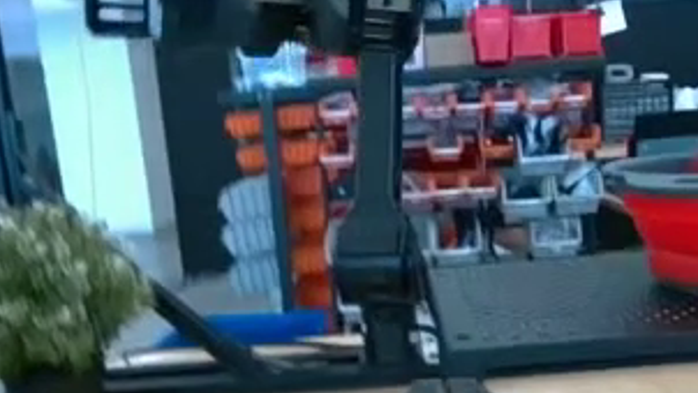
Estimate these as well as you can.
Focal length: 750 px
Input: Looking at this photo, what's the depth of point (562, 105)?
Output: 7.8 ft
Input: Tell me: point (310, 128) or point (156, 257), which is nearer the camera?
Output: point (310, 128)
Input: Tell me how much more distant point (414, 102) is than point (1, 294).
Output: 6.2 ft
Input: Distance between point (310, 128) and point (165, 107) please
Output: 7.8 ft
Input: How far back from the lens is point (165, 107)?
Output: 16.0 ft
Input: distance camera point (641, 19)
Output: 16.5 ft
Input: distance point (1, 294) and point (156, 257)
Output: 15.2 ft
